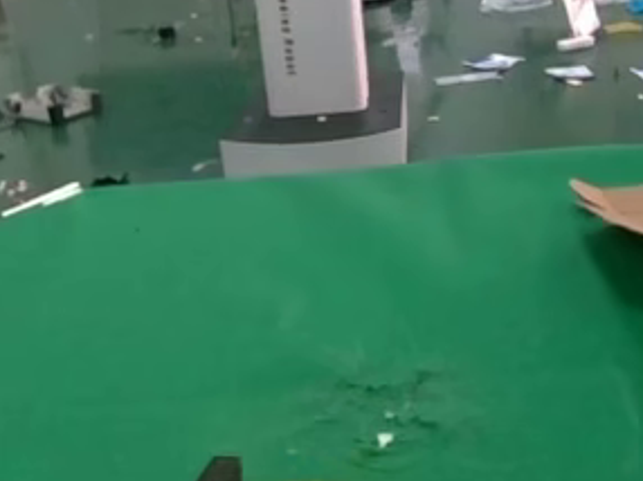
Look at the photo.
[INFO] the spot at 21,16 camera range: 547.7cm
[INFO] estimated depth of the spot at 533,297: 57.5cm
[INFO] distance from camera to the spot at 102,398: 54.3cm
[INFO] lens-to-spot at 140,41 distance: 468.1cm
[INFO] the spot at 475,212 camera range: 69.6cm
[INFO] front-most of the spot at 432,286, the spot at 275,124: The spot at 432,286
